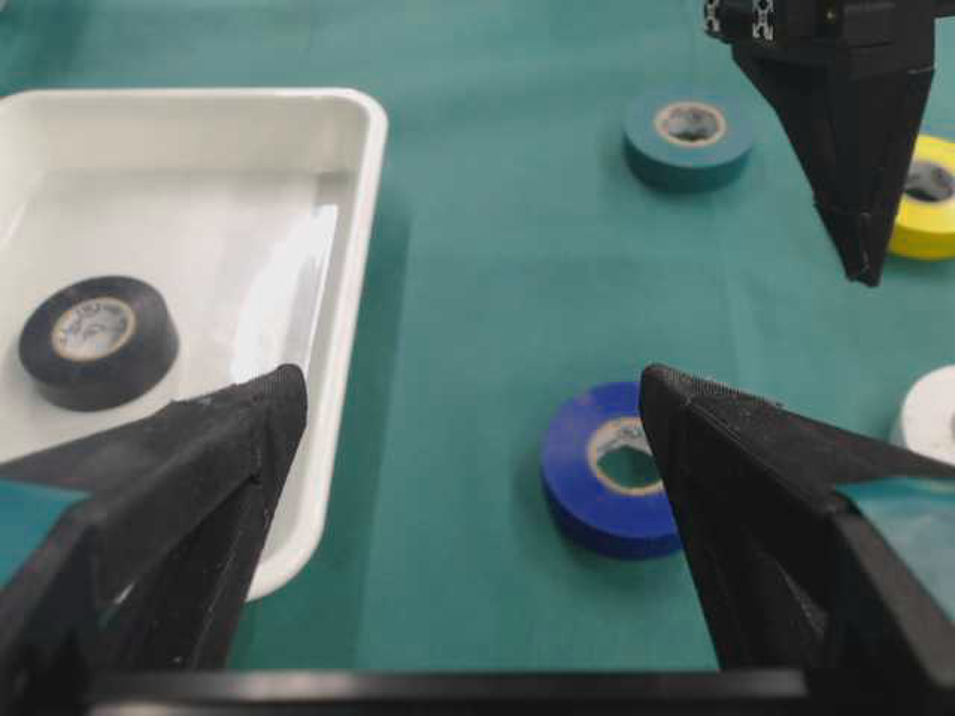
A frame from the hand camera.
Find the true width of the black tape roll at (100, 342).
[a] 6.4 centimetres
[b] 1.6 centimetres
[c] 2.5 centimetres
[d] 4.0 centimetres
[a] 6.4 centimetres
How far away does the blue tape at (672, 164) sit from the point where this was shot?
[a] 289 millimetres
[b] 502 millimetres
[b] 502 millimetres
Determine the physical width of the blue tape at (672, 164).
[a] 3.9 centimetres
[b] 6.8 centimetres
[b] 6.8 centimetres
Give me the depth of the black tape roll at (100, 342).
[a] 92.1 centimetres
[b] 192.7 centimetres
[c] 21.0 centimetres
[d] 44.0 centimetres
[d] 44.0 centimetres
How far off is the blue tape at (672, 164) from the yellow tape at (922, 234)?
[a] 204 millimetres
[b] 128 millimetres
[b] 128 millimetres
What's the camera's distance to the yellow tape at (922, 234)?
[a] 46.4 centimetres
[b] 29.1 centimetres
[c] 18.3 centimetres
[a] 46.4 centimetres
